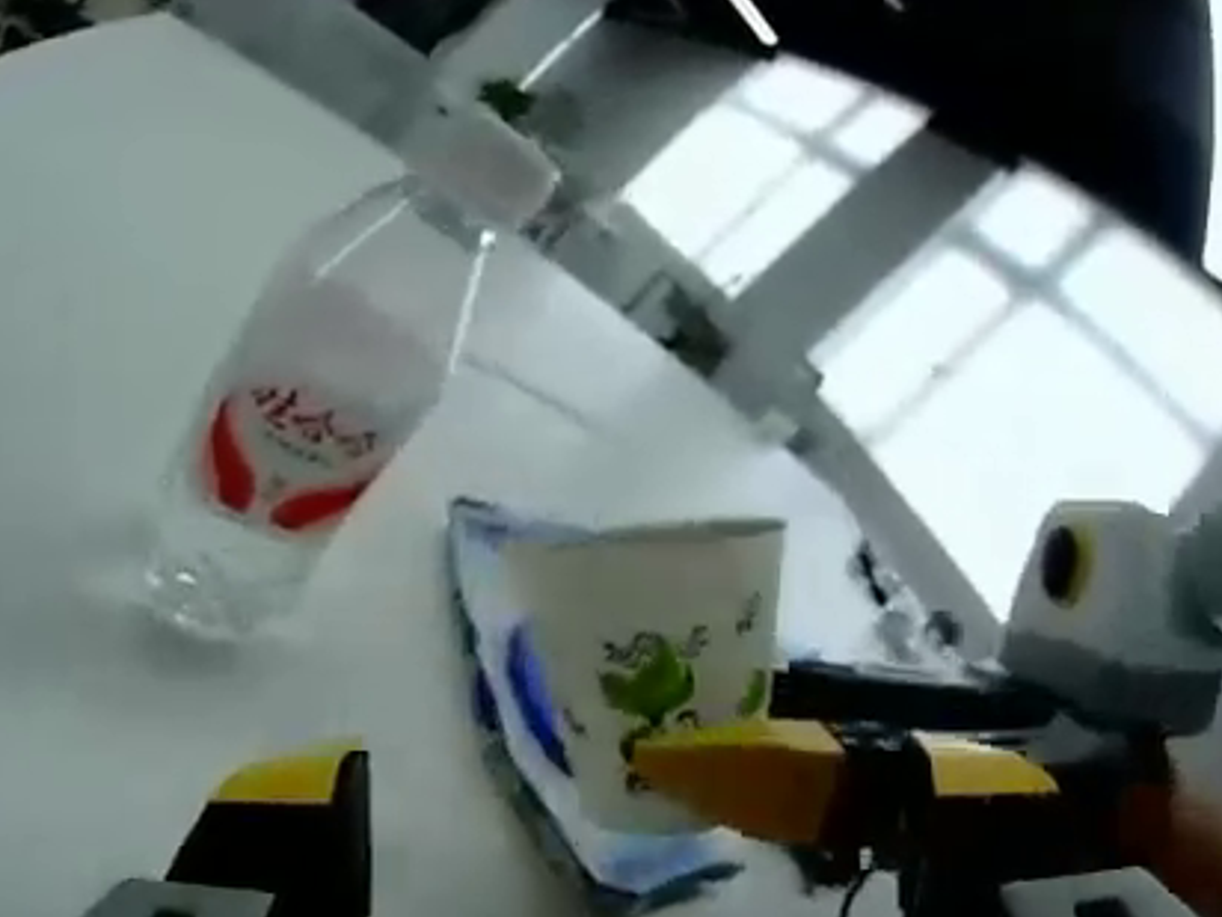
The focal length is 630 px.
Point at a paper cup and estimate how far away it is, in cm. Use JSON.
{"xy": [654, 615], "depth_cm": 14.3}
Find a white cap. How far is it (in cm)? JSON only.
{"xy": [464, 146], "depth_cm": 11.7}
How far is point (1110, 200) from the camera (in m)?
2.07
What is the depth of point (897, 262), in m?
2.77
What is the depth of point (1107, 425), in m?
1.95
